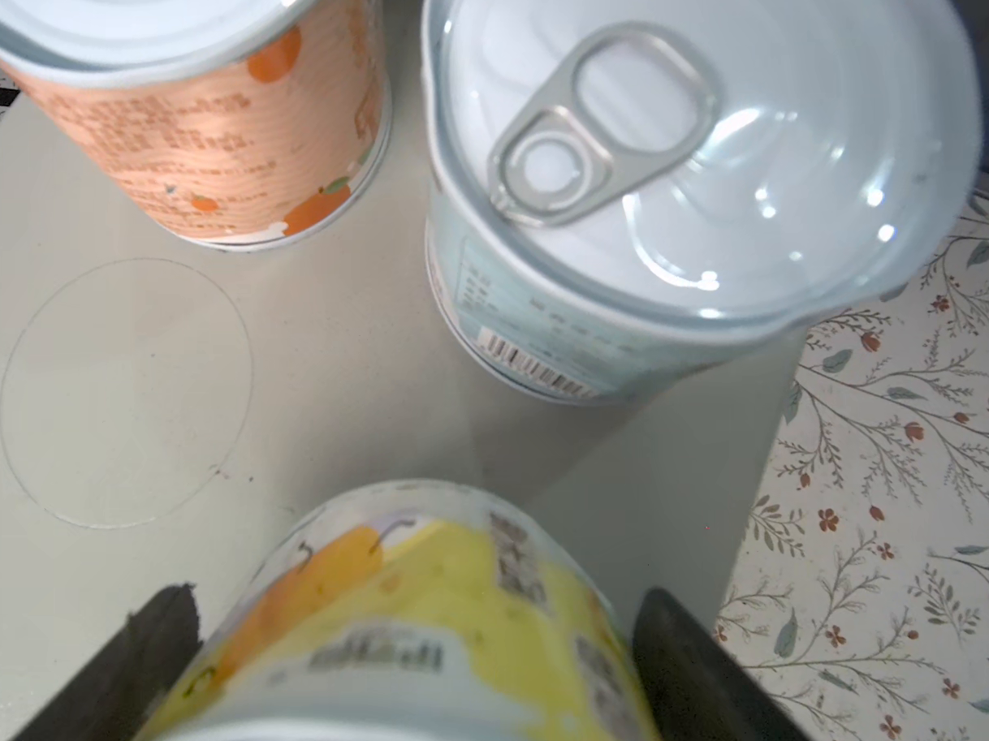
Operator: How much more forward travel do the fingers need to be level with the pale blue can at pixel <676, 130>? Measure in m.
Robot: 0.015 m
Operator: gripper cam: up or down to line up with the pale blue can at pixel <676, 130>?
1. up
2. down
Robot: 1
Operator: Test item: indicate whether the pale blue can at pixel <676, 130> is located left or right of the gripper.
1. right
2. left
Robot: 1
